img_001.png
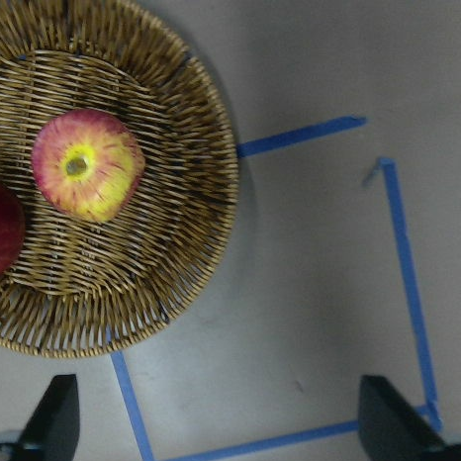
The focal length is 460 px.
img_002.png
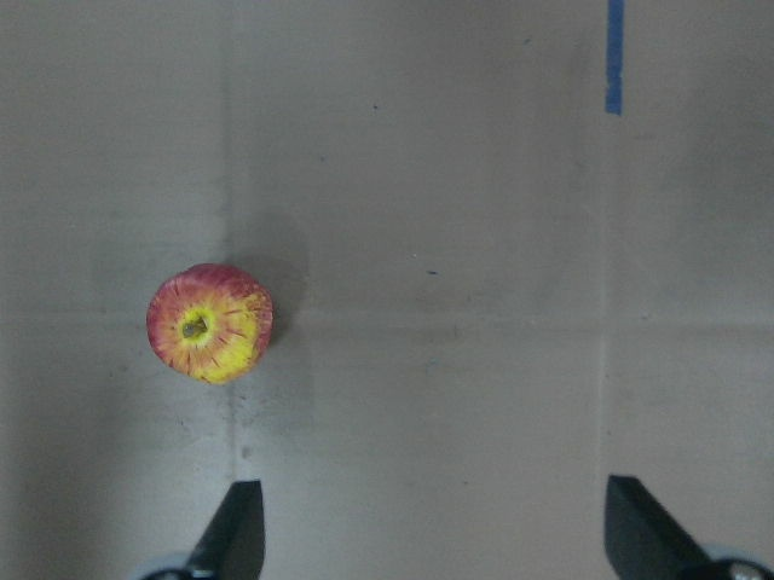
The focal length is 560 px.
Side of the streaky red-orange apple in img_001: left.
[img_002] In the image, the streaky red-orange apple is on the left.
